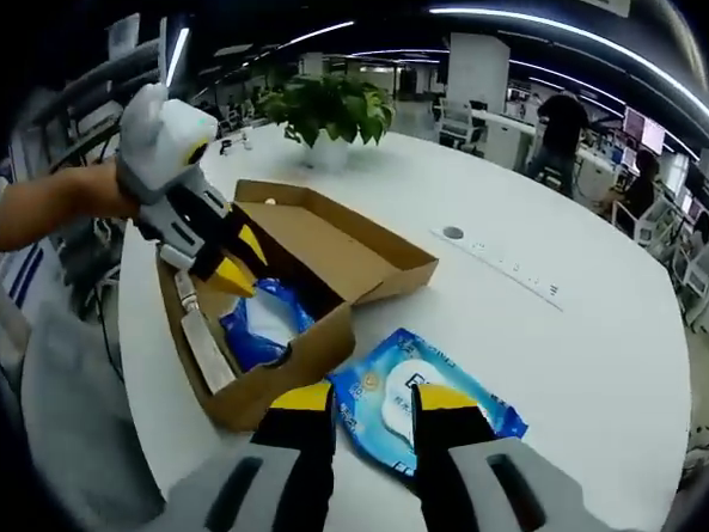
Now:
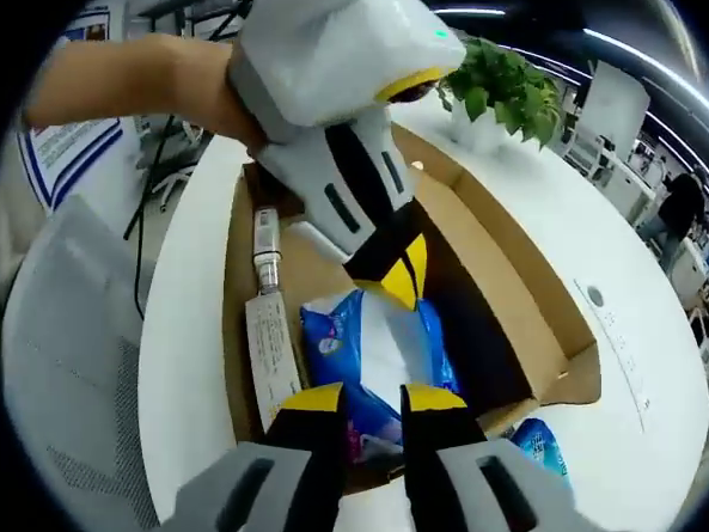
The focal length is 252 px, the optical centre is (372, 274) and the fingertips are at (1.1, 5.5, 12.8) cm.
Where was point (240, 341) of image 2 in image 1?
[186, 349]
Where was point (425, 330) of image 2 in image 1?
[278, 297]
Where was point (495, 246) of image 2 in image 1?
[338, 231]
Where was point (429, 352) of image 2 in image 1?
[291, 309]
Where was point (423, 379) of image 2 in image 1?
[290, 324]
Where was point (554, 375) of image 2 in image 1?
[373, 285]
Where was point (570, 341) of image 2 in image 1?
[407, 262]
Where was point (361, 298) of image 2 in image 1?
[245, 301]
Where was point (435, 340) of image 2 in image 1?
[289, 300]
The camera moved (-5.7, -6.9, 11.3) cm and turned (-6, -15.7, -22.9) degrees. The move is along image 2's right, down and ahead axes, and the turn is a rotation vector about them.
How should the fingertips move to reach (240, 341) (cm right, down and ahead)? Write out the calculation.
Match in image 1: (186, 349)
Lens distortion: too large to triangulate
Depth by eye ≈ 13.7 cm
Right of the camera ≈ -8.2 cm
Down from the camera ≈ 4.1 cm
Offset = (right, down, depth) − fingertips = (-8.2, 4.1, 13.7) − (1.1, 5.5, 12.8) = (-9.3, -1.4, 0.9) cm
Would the fingertips close on that exact spot? no
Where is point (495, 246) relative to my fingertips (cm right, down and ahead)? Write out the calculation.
Match in image 1: (338, 231)
Lens distortion: too large to triangulate
Depth by eye ≈ 28.6 cm
Right of the camera ≈ 15.3 cm
Down from the camera ≈ -3.4 cm
Offset = (right, down, depth) − fingertips = (15.3, -3.4, 28.6) − (1.1, 5.5, 12.8) = (14.2, -8.9, 15.8) cm
Would the fingertips close on that exact spot? no
